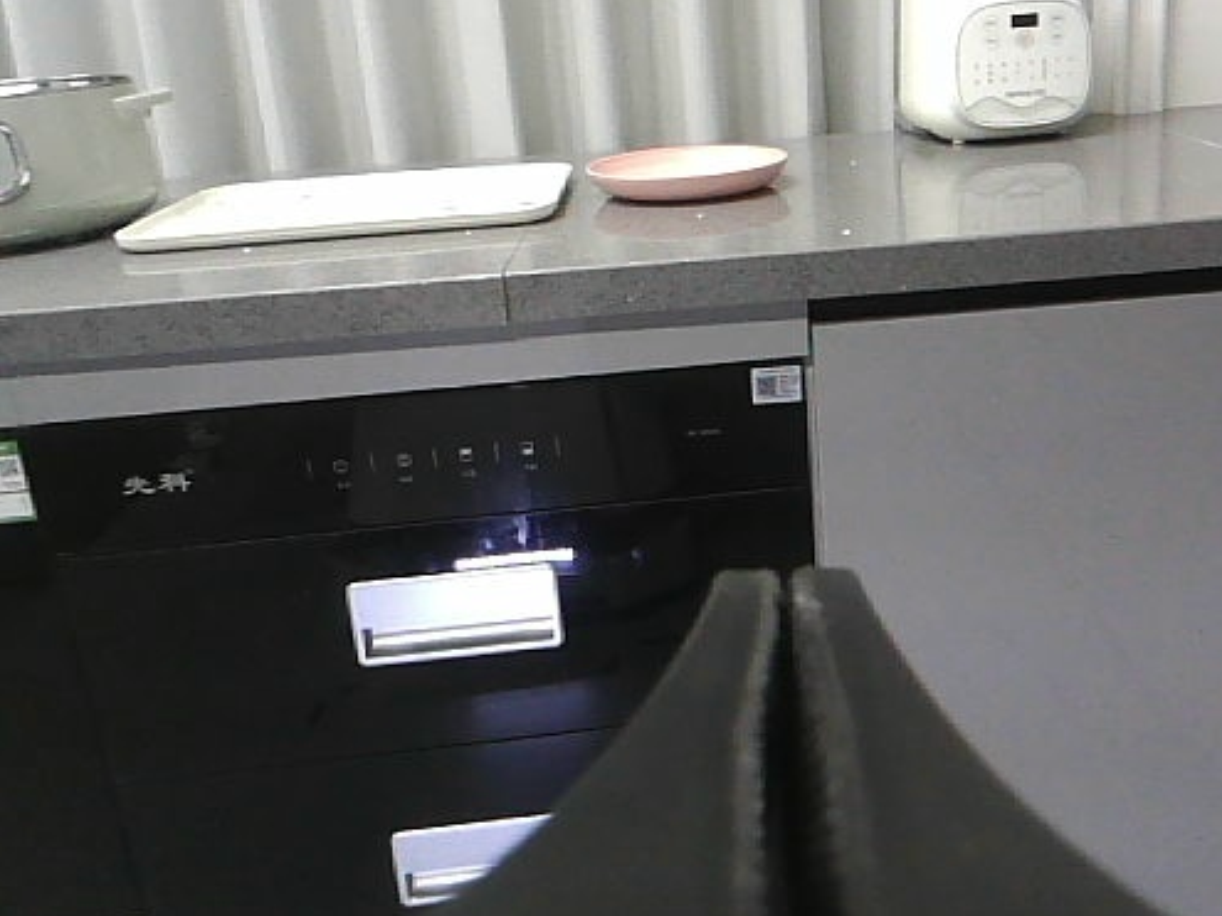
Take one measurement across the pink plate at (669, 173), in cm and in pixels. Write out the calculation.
True size ≈ 17.6 cm
Endpoints: (596, 180), (783, 164)
Size in pixels = √((783 - 596)² + (180 - 164)²) = 188 px
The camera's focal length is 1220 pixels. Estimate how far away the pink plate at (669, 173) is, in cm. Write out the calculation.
Depth = focal length × true size / size in pixels = 1220 × 17.6 / 188 = 114.2 cm
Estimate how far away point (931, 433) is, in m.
0.99
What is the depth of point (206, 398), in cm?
93.1
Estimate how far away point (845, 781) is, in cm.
8.1
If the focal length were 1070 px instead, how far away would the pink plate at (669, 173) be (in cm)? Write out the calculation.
Depth = focal length × true size / size in pixels = 1070 × 17.6 / 188 = 100.2 cm
